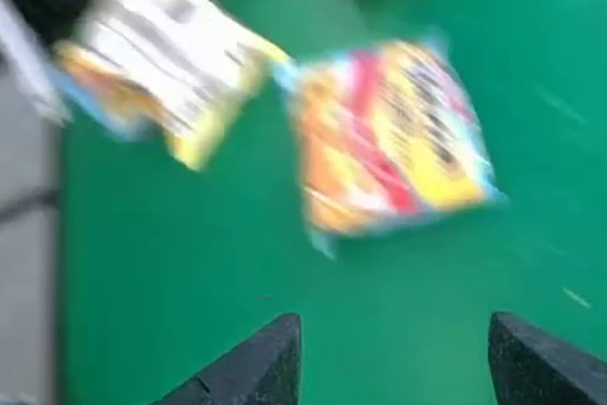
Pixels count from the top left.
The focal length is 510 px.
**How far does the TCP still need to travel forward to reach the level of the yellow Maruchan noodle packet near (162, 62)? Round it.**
12 in

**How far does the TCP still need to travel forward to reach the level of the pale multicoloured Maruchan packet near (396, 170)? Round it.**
9 in

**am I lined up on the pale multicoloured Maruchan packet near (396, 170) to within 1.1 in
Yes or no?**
yes

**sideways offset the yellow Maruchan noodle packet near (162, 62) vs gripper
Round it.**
left by 6 in

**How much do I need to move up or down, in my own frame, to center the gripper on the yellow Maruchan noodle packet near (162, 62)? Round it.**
up by 2 in

